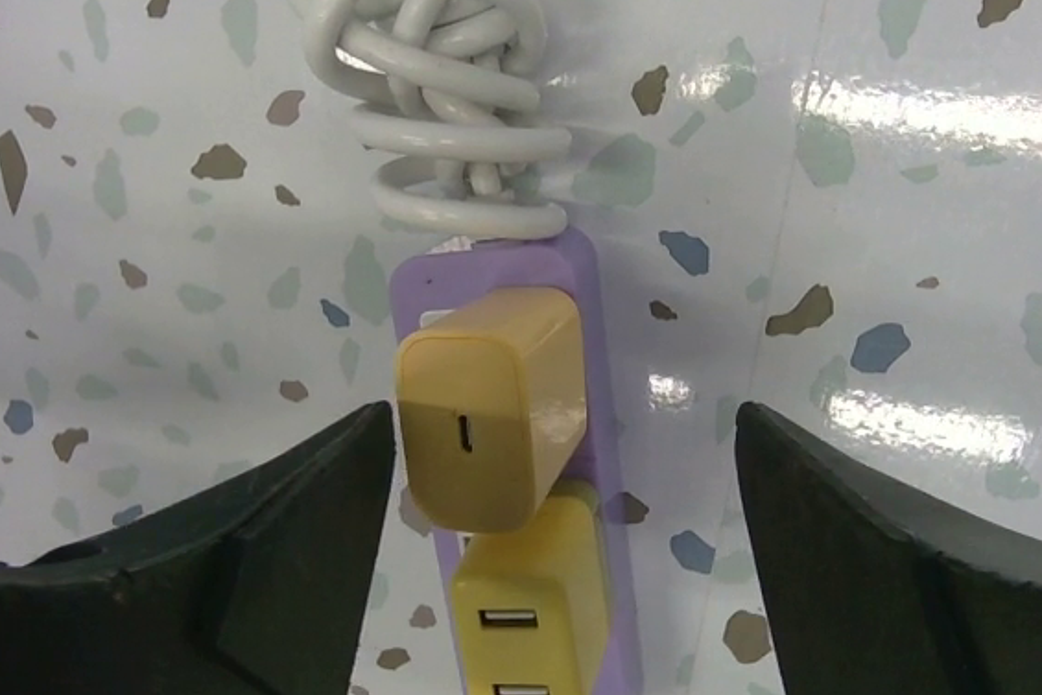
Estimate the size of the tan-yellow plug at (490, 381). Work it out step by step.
Physical size: about 5.1 cm
Endpoints: (485, 296), (499, 532)
Apparent size = sqrt((499 - 485)^2 + (532 - 296)^2) = 236 px
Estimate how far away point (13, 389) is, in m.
0.26
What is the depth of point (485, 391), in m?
0.14
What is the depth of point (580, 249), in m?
0.19
